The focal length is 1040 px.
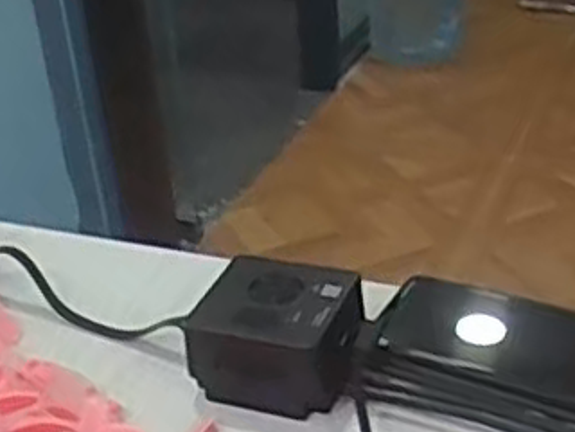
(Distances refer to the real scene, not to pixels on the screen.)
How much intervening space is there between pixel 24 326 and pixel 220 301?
0.151 metres

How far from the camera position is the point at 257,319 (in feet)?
1.756

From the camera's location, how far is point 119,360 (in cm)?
59.3

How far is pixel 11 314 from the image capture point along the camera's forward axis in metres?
0.639

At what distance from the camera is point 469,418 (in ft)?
1.729

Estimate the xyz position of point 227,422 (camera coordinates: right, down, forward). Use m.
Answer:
(-0.031, 0.107, 0.539)

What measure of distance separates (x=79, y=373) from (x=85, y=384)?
0.049 feet

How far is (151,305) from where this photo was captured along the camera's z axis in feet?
2.105

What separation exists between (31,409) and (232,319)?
11.1 centimetres

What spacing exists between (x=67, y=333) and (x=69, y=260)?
6.4cm

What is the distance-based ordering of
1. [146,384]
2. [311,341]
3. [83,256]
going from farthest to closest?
[83,256], [146,384], [311,341]

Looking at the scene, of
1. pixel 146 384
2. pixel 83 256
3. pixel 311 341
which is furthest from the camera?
pixel 83 256

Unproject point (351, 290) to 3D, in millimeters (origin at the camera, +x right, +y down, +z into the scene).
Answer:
(34, 40, 560)

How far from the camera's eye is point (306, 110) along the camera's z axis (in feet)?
9.671

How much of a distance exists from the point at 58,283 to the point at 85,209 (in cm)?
116.6

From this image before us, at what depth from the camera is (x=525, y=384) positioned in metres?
0.542

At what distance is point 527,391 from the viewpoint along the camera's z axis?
0.537 metres

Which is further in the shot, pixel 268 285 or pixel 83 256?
pixel 83 256

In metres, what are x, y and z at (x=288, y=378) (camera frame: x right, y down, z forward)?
(0.000, 0.083, 0.531)

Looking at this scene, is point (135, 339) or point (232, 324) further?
point (135, 339)

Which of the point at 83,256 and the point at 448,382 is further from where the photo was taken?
the point at 83,256

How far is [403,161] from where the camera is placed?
266.0 cm

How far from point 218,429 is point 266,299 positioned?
72 mm
